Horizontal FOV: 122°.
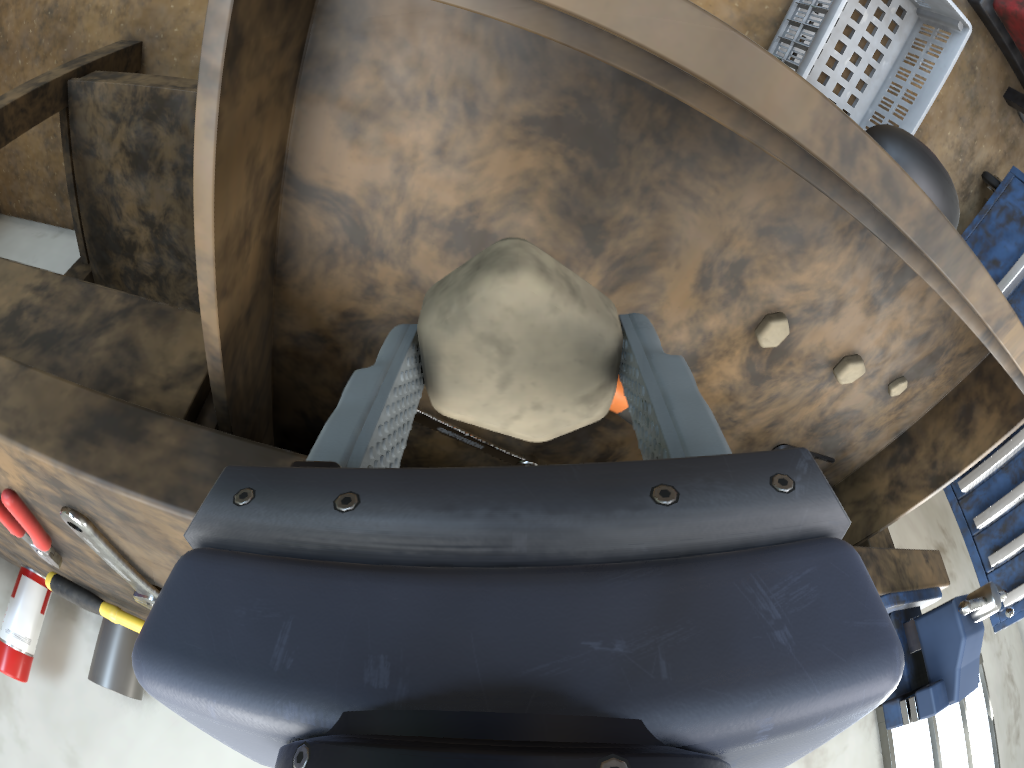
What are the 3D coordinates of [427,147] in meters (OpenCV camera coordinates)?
(-0.042, -0.117, 0.215)

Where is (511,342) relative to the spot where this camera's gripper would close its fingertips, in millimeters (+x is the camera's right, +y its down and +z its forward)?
(-3, 2, -29)

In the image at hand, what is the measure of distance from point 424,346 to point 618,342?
58mm

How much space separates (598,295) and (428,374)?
58mm

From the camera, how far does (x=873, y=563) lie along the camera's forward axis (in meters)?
0.327

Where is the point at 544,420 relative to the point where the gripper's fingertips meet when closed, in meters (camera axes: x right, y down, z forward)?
(0.008, 0.026, -0.004)

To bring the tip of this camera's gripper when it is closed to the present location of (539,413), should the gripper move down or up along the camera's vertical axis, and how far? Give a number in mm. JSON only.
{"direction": "down", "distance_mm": 23}

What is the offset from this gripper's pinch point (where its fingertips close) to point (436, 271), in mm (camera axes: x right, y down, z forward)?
(-47, -52, 108)

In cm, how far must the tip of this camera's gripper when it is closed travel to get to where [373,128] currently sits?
13.9

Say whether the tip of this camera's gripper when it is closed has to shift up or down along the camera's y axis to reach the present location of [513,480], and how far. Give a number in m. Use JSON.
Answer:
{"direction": "down", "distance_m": 0.029}

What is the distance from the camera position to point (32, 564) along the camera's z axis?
0.386m

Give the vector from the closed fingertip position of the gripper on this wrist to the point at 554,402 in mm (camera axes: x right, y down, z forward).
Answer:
(11, 20, -11)

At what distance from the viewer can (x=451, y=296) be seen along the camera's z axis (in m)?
0.133

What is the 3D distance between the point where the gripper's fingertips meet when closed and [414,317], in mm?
151

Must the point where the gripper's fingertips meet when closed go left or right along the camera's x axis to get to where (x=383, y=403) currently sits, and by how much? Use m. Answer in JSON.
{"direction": "left", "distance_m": 0.036}

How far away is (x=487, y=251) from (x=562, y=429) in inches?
2.59

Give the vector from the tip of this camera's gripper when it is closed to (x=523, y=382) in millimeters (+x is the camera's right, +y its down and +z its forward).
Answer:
(1, 13, -17)

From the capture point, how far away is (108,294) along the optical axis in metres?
0.279

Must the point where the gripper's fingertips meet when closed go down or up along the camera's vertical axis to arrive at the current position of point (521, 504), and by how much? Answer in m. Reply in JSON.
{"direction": "down", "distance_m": 0.032}

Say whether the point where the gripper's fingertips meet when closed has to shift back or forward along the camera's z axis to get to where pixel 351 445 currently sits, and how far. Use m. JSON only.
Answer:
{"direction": "back", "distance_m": 0.058}
